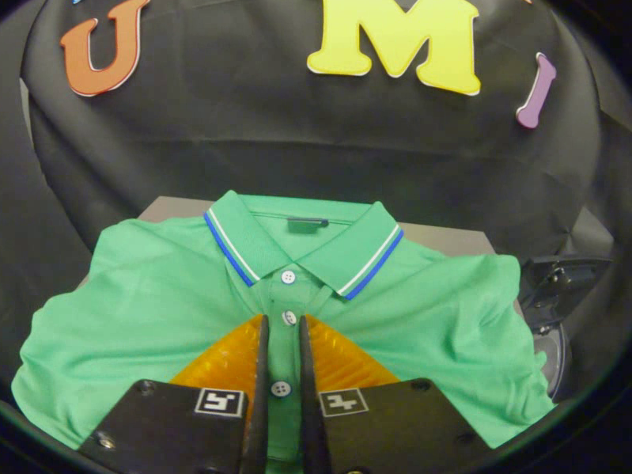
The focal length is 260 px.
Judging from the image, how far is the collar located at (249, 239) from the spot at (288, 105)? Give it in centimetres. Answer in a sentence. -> The spot at (288, 105) lies at a distance from the collar located at (249, 239) of about 37.3 cm.
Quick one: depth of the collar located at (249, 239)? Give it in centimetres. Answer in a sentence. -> Along the camera's viewing axis, the collar located at (249, 239) is 16.9 cm out.
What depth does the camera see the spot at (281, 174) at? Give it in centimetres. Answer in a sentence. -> The camera is separated from the spot at (281, 174) by 52.7 cm.
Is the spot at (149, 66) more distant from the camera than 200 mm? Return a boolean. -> true
